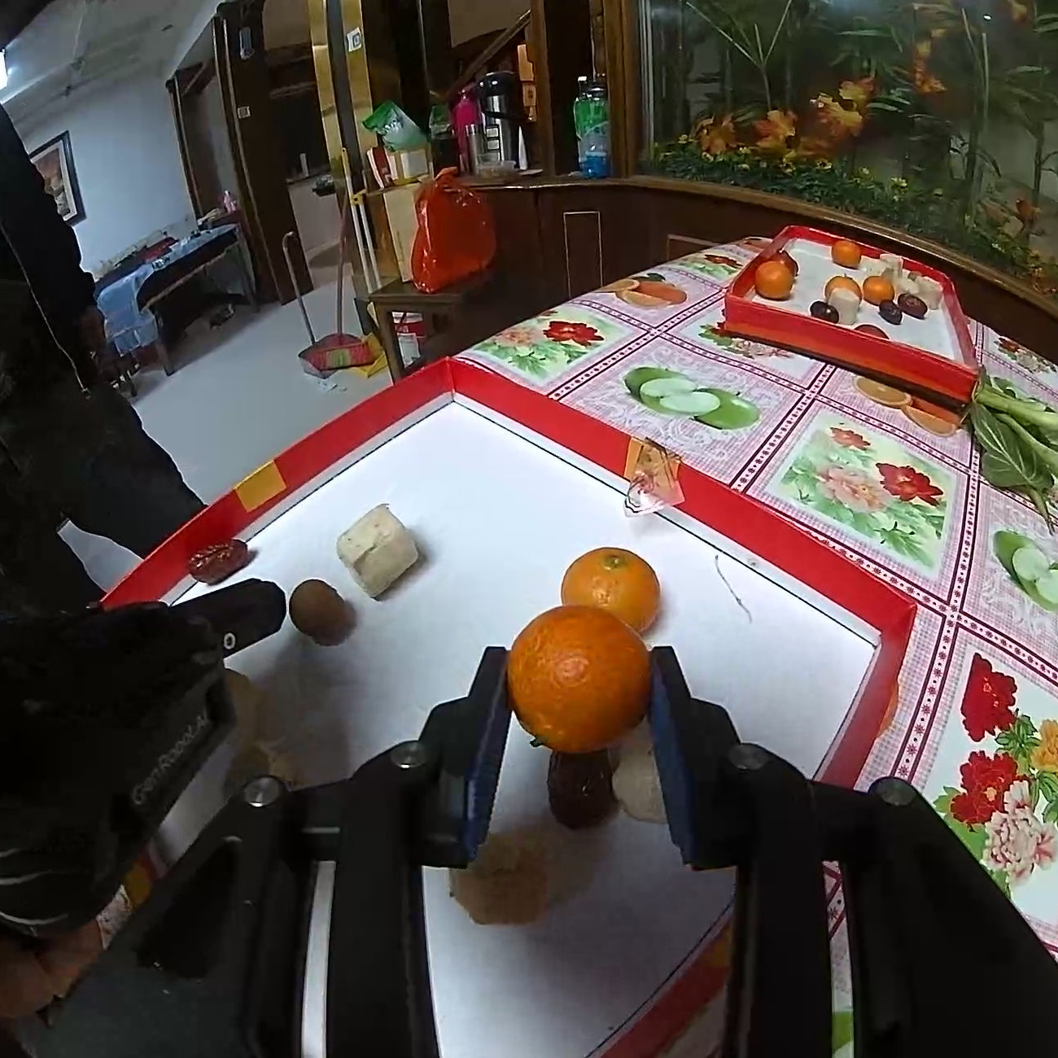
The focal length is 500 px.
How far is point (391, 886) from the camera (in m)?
0.05
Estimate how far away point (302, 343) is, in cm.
222.9
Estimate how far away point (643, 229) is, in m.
1.18
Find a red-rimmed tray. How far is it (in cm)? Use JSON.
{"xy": [940, 369], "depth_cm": 26.2}
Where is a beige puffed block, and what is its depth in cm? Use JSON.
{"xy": [375, 548], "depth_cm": 17.5}
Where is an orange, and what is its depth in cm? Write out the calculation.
Location: (579, 666)
Edges: (579, 606), (579, 752)
Apparent size = 752 − 606 = 146 px
Real size ≈ 3.2 cm
Depth = focal length × real size / apparent size = 500 × 3.2 / 146 = 11.0 cm
